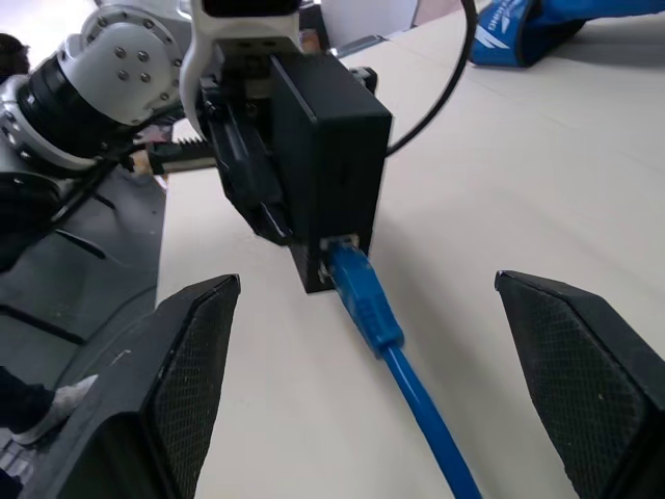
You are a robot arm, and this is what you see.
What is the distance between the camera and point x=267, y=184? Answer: Looks like 14.3 centimeters.
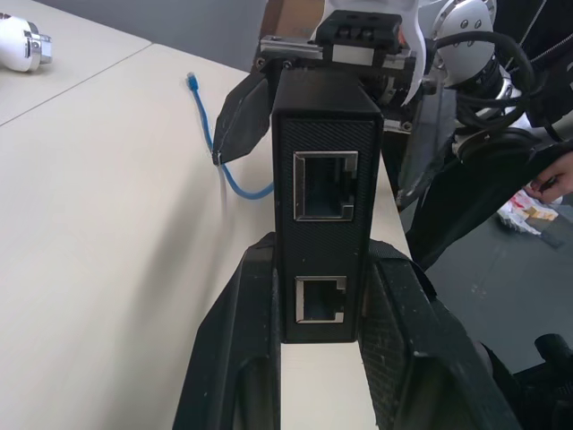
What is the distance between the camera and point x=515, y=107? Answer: Looks like 29.4 centimeters.
